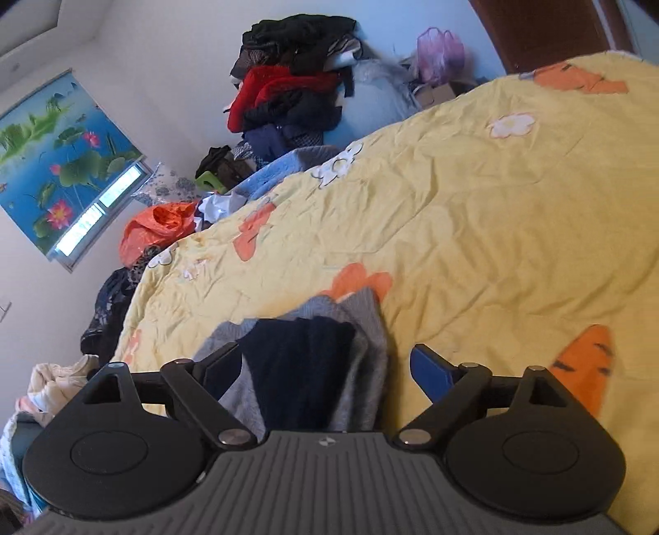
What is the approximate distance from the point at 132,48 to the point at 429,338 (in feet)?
10.805

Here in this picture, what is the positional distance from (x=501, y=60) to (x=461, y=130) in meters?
1.849

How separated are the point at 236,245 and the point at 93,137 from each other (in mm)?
2471

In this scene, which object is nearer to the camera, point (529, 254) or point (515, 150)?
point (529, 254)

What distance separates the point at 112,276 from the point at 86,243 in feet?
3.851

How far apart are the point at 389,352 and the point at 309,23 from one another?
6.513 feet

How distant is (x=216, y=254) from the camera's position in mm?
566

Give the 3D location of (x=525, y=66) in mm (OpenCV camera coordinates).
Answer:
(1269, -1332, 1291)

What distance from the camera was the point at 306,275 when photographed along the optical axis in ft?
1.131

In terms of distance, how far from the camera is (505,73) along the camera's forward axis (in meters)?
1.426

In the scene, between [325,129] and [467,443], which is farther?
[325,129]

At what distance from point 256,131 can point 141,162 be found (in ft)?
4.696

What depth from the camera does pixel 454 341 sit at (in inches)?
6.99

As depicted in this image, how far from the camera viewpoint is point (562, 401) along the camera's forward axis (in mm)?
62

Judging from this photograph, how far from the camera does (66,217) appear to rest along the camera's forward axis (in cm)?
163.1

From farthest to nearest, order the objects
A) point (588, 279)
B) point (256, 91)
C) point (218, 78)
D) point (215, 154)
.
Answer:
1. point (215, 154)
2. point (218, 78)
3. point (256, 91)
4. point (588, 279)

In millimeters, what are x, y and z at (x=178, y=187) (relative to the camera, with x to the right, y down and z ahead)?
(-1124, -668, 2078)

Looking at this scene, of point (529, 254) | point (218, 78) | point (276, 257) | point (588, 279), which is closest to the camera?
point (588, 279)

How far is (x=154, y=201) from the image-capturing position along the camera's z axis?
1961mm

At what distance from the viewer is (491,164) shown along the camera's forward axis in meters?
0.259

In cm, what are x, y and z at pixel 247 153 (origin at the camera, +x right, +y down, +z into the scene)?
(-42.6, -66.2, 153.6)

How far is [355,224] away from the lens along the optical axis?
1.129 feet

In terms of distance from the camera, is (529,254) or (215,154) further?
(215,154)
